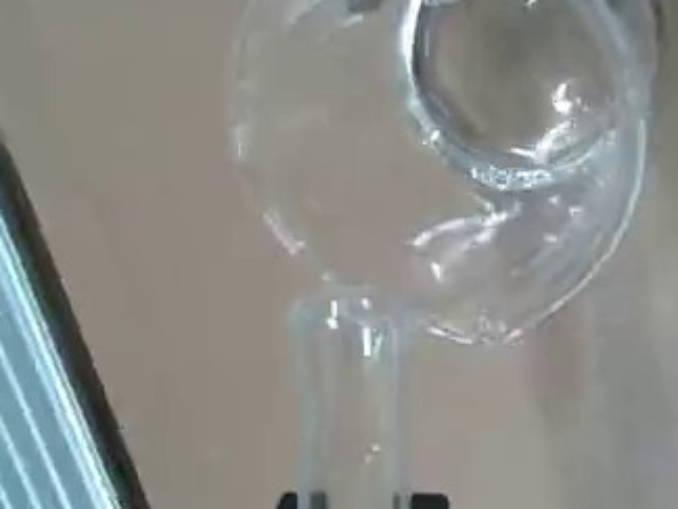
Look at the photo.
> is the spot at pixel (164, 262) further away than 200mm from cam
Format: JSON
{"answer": true}
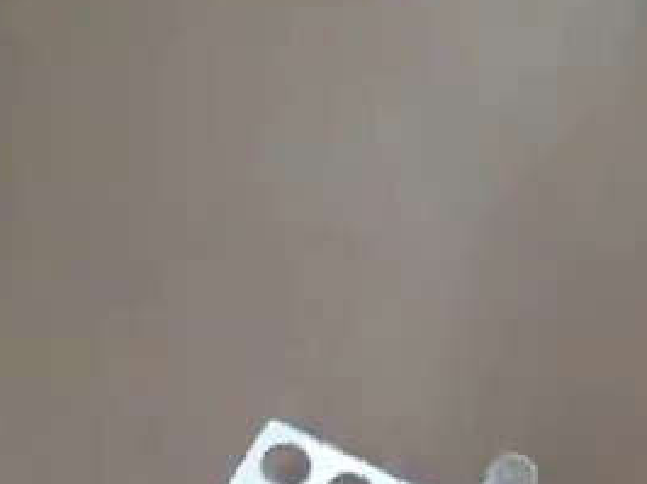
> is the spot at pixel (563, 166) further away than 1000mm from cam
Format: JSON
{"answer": false}
